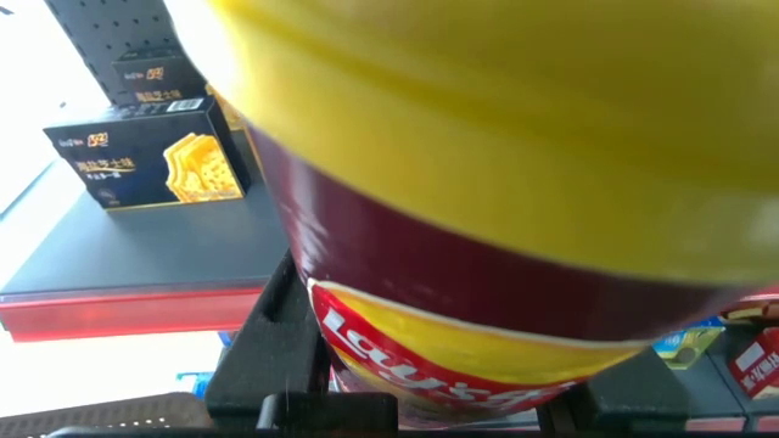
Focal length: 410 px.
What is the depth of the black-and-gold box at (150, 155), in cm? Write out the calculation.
Real size ≈ 15.6 cm
Edge pixels: (70, 165), (235, 145)
Size in the image = √((235 − 70)² + (165 − 145)²) = 166 px
Depth = focal length × real size / size in the image = 410 × 15.6 / 166 = 38.5 cm
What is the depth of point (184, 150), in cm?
37.5
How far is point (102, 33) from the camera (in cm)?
46.0
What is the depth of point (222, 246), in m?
0.380
